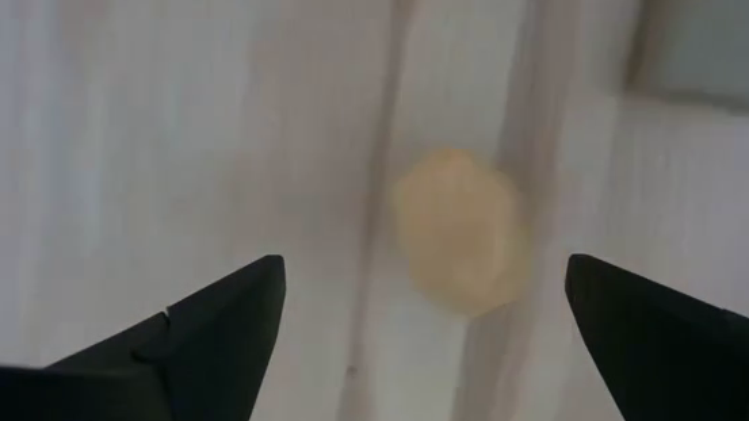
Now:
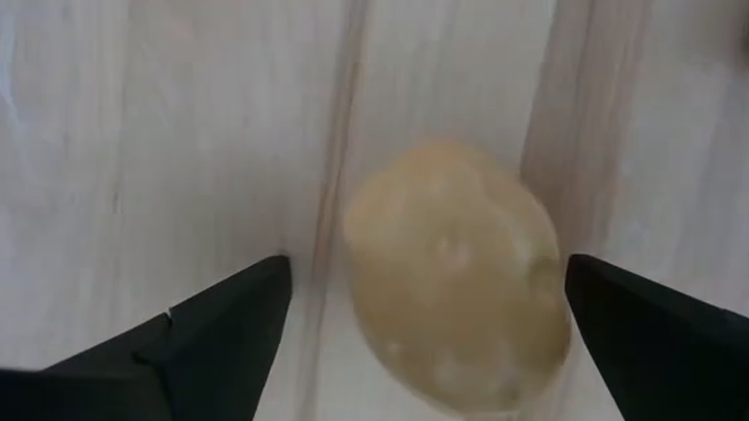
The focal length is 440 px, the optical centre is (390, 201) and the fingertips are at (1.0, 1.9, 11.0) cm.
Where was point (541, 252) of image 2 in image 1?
[515, 223]
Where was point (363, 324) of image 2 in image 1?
[402, 261]
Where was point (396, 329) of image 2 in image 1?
[421, 267]
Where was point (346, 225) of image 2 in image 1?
[389, 197]
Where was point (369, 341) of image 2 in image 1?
[405, 271]
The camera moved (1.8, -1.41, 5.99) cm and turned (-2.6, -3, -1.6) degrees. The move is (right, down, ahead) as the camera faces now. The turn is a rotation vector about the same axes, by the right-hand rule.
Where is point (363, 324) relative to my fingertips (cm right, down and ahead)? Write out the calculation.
Match in image 1: (402, 261)
Lens distortion: small
Without the rotation = (402, 261) rotated by (2.6, 3, 1.6) degrees = (424, 242)
Disparity in y = 242 - 324 = -82 px
Pixels from centre = 242 - 201 = 41 px
Depth = (focal length * move down - pixels from centre * move ahead) / disparity = (440 * (-1.41) - 41 * 5.99) / (-82) = (-620.4 - 245.59) / (-82) = -865.99 / (-82) = 10.6 cm
Right of the camera = (x - centre x) * depth / focal length = (363 - 390) * 10.6 / 440 = -0.7 cm
Down from the camera = (y - centre y) * depth / focal length = (324 - 201) * 10.6 / 440 = 3.0 cm
From the fingertips = (right, down, depth) - fingertips = (-0.7, 3.0, 10.6) - (1.0, 1.9, 11.0) = (-1.7, 1.1, -0.4) cm
If I closed now, would that point be between the fingertips? yes
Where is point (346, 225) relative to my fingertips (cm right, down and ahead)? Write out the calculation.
Match in image 1: (389, 197)
Lens distortion: small
Without the rotation = (389, 197) rotated by (2.6, 3, 1.6) degrees = (412, 177)
Disparity in x = 412 - 346 = 66 px
Pixels from centre = 412 - 390 = 22 px
Depth = (focal length * move right - pixels from centre * move ahead) / disparity = (440 * 1.8 - 22 * 5.99) / 66 = (792 - 131.78) / 66 = 660.22 / 66 = 10.0 cm
Right of the camera = (x - centre x) * depth / focal length = (346 - 390) * 10.0 / 440 = -1.0 cm
Down from the camera = (y - centre y) * depth / focal length = (225 - 201) * 10.0 / 440 = 0.5 cm
From the fingertips = (right, down, depth) - fingertips = (-1.0, 0.5, 10.0) - (1.0, 1.9, 11.0) = (-2.0, -1.4, -1.0) cm
If I closed now, would that point be between the fingertips? maybe
